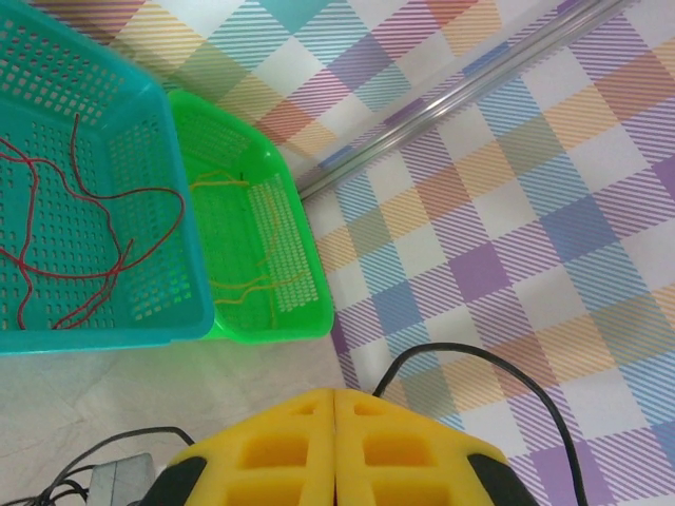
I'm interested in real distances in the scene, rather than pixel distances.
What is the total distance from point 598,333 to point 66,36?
81.6cm

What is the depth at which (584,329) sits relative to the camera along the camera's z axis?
2.153 feet

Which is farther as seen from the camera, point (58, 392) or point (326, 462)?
point (58, 392)

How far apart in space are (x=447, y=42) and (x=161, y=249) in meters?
0.579

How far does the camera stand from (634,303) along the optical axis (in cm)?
62.6

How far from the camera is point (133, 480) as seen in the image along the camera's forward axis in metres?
0.168

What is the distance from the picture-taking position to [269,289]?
69.2 centimetres

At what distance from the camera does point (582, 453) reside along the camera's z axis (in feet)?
2.073

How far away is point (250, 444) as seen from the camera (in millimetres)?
70

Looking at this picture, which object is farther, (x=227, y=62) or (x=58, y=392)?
(x=227, y=62)

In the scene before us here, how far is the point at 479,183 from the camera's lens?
78.6 cm

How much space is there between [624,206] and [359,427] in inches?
29.50

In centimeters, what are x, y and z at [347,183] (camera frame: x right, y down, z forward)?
(3.6, -16.1, 94.5)

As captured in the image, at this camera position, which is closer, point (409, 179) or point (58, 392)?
point (58, 392)

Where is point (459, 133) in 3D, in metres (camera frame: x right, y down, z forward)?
(0.254, -0.241, 0.822)

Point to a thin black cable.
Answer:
[498, 362]

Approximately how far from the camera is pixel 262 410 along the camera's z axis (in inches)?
22.89

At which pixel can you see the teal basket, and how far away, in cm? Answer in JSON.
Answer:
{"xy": [159, 158], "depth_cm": 49.9}

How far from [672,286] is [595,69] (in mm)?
383
